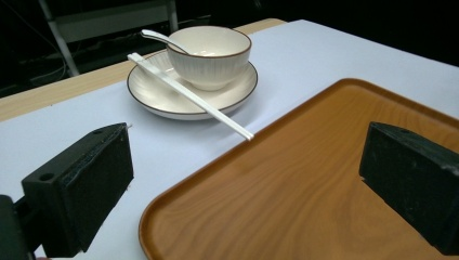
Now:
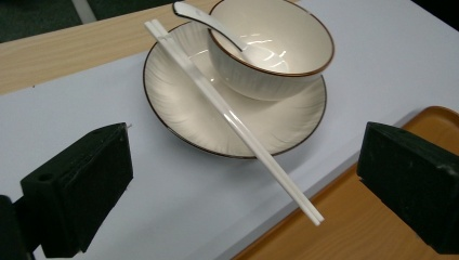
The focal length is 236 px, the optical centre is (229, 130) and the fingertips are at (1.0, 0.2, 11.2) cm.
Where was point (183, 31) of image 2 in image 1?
[155, 59]
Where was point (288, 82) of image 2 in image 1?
[219, 63]
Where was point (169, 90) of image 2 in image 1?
[148, 93]
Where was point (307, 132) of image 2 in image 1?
[246, 94]
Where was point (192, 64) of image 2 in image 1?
[160, 71]
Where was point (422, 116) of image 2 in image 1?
[337, 86]
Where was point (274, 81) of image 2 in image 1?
[210, 64]
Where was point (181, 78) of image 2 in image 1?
[155, 84]
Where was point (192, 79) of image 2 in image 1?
[161, 78]
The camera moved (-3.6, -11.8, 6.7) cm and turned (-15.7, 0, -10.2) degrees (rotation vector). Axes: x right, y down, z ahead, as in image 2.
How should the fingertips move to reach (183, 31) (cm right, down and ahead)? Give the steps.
Match in image 1: (155, 59)
Lens distortion: small
Without the rotation = (155, 59) rotated by (15.7, 0, 10.2) degrees = (166, -34)
Shift in y = -34 − 31 = -65 px
Pixels from centre = -34 − 130 = -164 px
Depth = (focal length × move down − pixels from centre × move ahead) ÷ shift = (236 × (-11.8) − (-164) × 6.7) ÷ (-65) = (-2784.8 − (-1098.8)) ÷ (-65) = -1686 ÷ (-65) = 25.9 cm
Right of the camera = (x − centre x) × depth ÷ focal length = (183 − 229) × 25.9 ÷ 236 = -5.0 cm
Down from the camera = (y − centre y) × depth ÷ focal length = (31 − 130) × 25.9 ÷ 236 = -10.9 cm
From the fingertips = (right, down, depth) − fingertips = (-5.0, -10.9, 25.9) − (1.0, 0.2, 11.2) = (-6.0, -11.1, 14.7) cm
Between the fingers? no
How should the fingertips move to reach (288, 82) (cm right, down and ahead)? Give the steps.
Match in image 1: (219, 63)
Lens distortion: small
Without the rotation = (219, 63) rotated by (15.7, 0, 10.2) degrees = (238, -15)
Shift in y = -15 − 82 = -97 px
Pixels from centre = -15 − 130 = -145 px
Depth = (focal length × move down − pixels from centre × move ahead) ÷ shift = (236 × (-11.8) − (-145) × 6.7) ÷ (-97) = (-2784.8 − (-971.5)) ÷ (-97) = -1813.3 ÷ (-97) = 18.7 cm
Right of the camera = (x − centre x) × depth ÷ focal length = (288 − 229) × 18.7 ÷ 236 = 4.7 cm
Down from the camera = (y − centre y) × depth ÷ focal length = (82 − 130) × 18.7 ÷ 236 = -3.8 cm
From the fingertips = (right, down, depth) − fingertips = (4.7, -3.8, 18.7) − (1.0, 0.2, 11.2) = (3.7, -4.0, 7.5) cm
Between the fingers? no
